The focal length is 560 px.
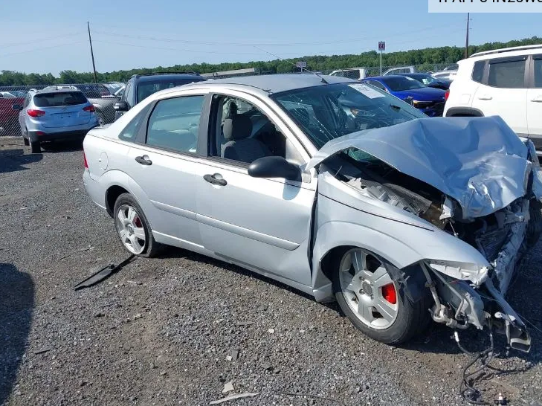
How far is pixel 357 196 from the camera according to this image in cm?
355

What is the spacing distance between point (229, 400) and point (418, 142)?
2055 mm

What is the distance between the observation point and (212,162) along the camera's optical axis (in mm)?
4517

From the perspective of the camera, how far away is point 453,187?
3.39m

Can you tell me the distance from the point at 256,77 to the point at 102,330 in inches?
99.4

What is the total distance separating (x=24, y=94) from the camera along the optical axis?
23.9 meters

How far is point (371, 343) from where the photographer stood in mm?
3754

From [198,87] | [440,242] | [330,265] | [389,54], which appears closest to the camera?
[440,242]

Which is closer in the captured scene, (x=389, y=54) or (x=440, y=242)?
(x=440, y=242)

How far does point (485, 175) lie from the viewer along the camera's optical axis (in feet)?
12.0

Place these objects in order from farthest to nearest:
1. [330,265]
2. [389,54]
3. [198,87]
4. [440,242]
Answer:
[389,54] > [198,87] > [330,265] > [440,242]

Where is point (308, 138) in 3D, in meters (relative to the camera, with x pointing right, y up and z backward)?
(0.28, 0.47, -4.04)

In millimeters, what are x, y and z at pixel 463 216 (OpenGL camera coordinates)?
(1159, -78, -3307)

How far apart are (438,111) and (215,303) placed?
35.4 feet

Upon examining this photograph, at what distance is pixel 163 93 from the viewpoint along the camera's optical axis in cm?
529

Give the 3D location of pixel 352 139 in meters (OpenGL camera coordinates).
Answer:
(0.54, 0.42, -3.69)

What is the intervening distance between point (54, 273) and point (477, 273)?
4182mm

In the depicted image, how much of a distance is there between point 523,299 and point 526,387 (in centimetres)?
112

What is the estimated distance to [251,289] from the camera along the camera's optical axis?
15.5ft

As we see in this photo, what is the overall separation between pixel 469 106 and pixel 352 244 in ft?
21.7

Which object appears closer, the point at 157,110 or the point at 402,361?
the point at 402,361

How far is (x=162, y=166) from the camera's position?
4.93m

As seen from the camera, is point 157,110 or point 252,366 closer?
point 252,366
